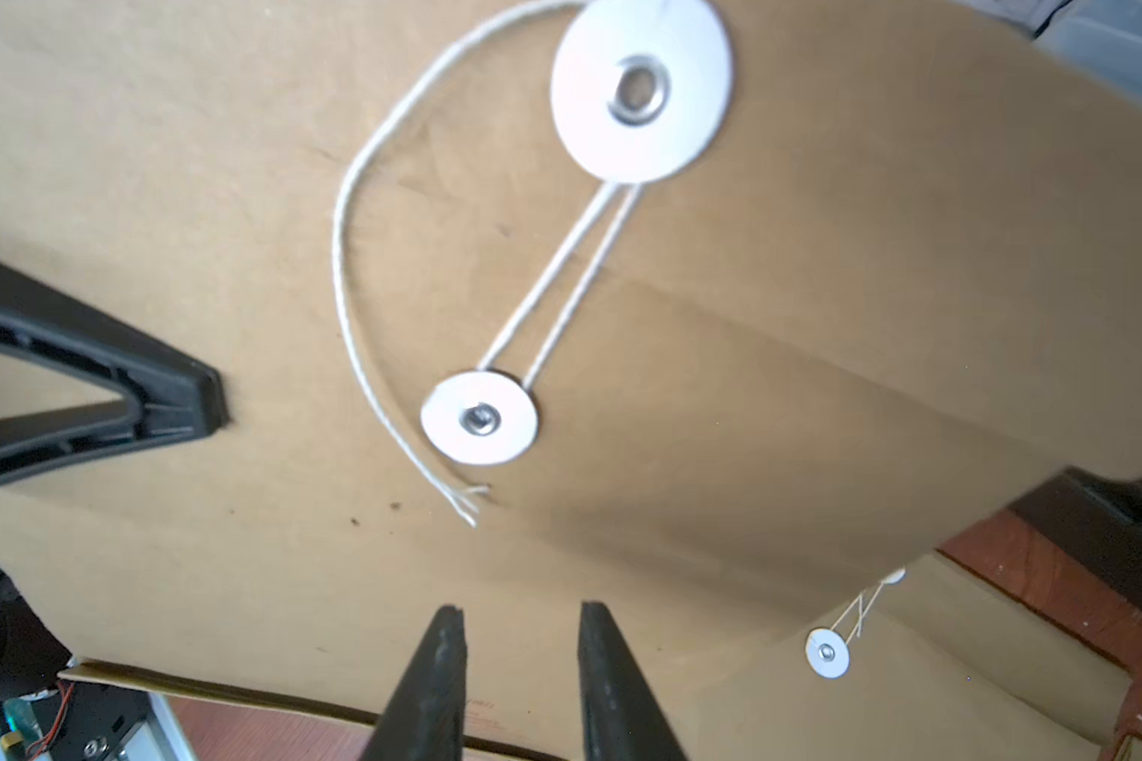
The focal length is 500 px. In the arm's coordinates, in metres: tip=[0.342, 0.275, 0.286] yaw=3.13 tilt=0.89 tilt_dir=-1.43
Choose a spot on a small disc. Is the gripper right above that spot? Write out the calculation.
Small disc: at (479, 412)
Going straight down, the gripper lands at: (566, 619)
Offset right in the picture ≈ -0.008 m
Offset up in the picture ≈ 0.038 m
Picture right, in the arm's axes = (cos(yaw), sin(yaw)) = (cos(3.13), sin(3.13)) = (-1.000, 0.012)
Picture up, in the arm's axes = (-sin(yaw), cos(yaw)) = (-0.012, -1.000)
Move = offset right × picture right + offset up × picture up = -0.008 × (-1.000, 0.012) + 0.038 × (-0.012, -1.000) = (0.008, -0.038) m
Goal = tip + move = (0.342, 0.275) + (0.008, -0.038) = (0.350, 0.237) m
Length of the move = √(0.008² + (-0.038)²) = 0.039 m
Lined up (within 0.02 m)? 0.039 ≥ 0.02, so no
